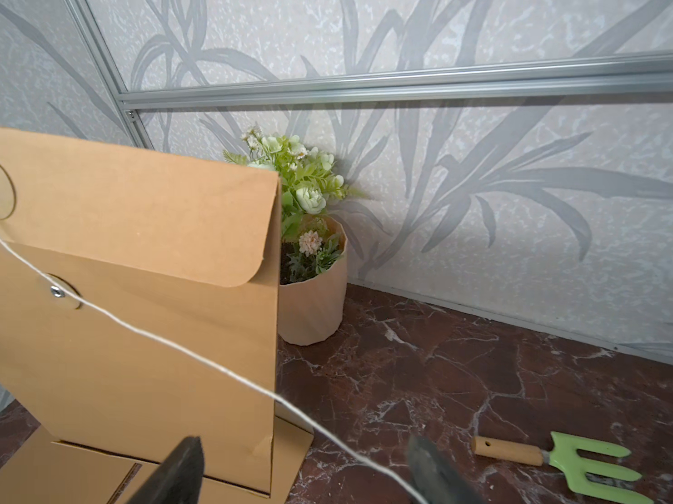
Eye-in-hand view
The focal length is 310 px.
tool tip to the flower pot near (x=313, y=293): 15.9 inches.
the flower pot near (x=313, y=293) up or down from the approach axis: Down.
